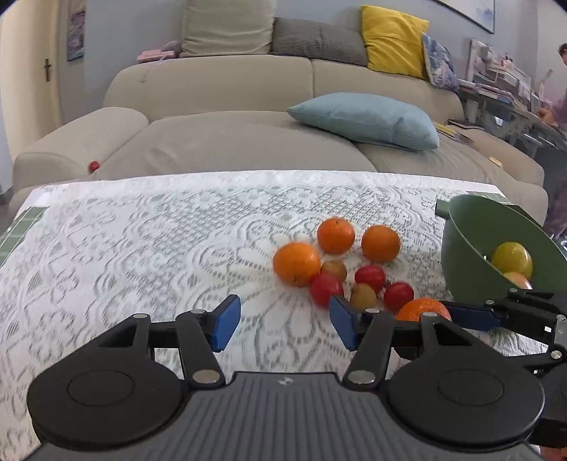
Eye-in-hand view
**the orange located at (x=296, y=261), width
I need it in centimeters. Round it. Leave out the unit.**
4

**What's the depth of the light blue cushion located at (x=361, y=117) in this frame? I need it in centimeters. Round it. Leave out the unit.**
67

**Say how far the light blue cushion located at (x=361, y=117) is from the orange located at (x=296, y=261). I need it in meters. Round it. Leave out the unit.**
0.60

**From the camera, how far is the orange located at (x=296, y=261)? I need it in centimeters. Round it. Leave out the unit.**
24

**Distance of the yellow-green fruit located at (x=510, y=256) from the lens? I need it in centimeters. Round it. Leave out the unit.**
24

